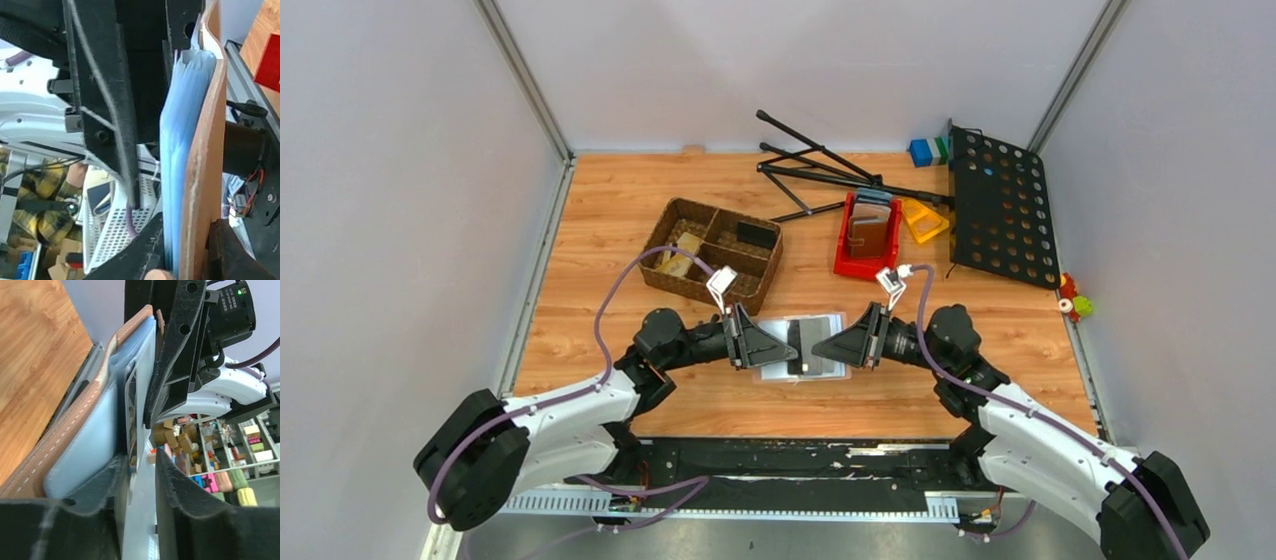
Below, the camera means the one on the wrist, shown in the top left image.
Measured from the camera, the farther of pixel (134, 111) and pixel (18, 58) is pixel (18, 58).
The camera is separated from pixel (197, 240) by 10 cm.
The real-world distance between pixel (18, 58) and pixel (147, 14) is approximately 25 cm.
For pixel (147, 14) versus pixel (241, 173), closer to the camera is pixel (147, 14).
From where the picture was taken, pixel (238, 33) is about 76 cm away.
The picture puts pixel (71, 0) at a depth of 21 cm.
